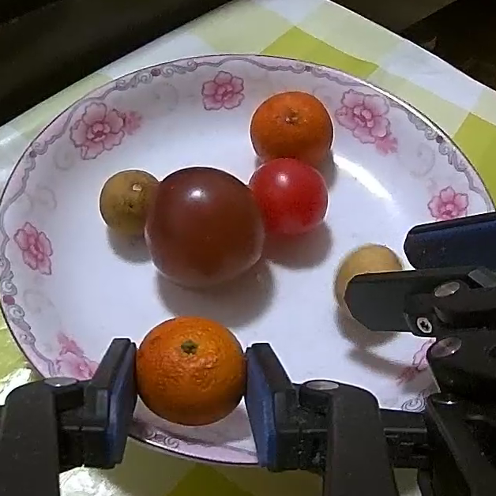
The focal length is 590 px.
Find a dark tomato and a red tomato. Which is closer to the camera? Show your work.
Dark tomato: at (205, 227), depth ~ 18.9 cm
Red tomato: at (291, 197), depth ~ 20.9 cm
Comparison: 18.9 < 20.9
Closer to the camera: dark tomato
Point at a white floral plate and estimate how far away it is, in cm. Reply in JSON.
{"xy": [377, 175], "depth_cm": 24.1}
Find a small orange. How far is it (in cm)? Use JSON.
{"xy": [189, 369], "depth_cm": 13.8}
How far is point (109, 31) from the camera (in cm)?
29.7
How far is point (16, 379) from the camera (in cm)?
19.4
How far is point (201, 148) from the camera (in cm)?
25.6
